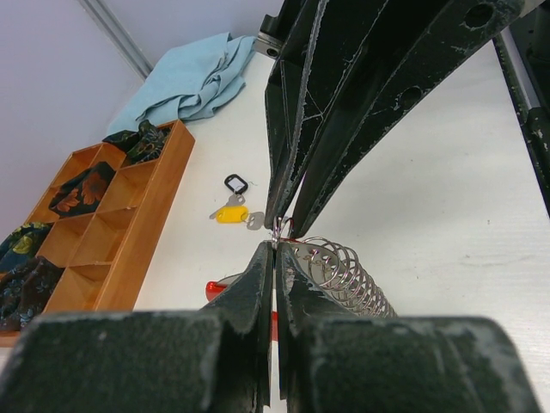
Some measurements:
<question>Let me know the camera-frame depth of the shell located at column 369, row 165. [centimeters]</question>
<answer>I can't tell, because I don't see any shell.</answer>
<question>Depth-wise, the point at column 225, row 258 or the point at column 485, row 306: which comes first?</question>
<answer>The point at column 485, row 306 is in front.</answer>
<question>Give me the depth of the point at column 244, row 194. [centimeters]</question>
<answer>I'd estimate 44.2 cm.</answer>
